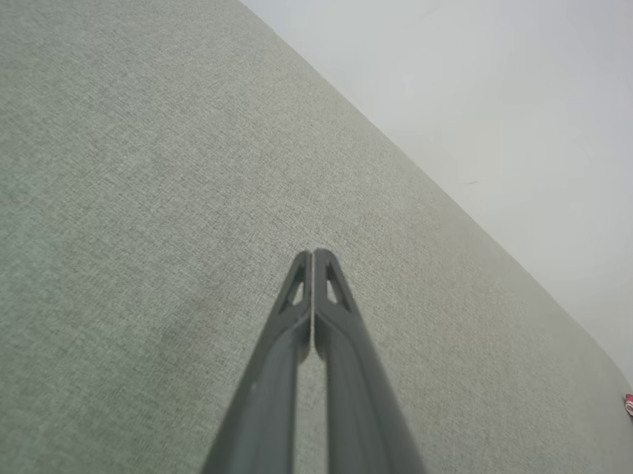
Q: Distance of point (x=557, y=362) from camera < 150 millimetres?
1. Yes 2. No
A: 2
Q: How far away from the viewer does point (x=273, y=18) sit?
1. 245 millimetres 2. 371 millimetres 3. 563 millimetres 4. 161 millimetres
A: 3
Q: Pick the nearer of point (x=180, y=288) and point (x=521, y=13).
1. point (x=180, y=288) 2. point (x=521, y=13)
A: 1
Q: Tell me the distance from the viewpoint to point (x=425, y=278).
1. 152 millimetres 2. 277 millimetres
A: 2
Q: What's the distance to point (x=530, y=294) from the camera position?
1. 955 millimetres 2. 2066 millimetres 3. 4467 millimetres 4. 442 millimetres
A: 4
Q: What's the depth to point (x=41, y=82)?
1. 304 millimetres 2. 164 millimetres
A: 2
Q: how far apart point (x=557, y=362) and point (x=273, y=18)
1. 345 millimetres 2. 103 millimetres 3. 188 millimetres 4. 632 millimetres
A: 4
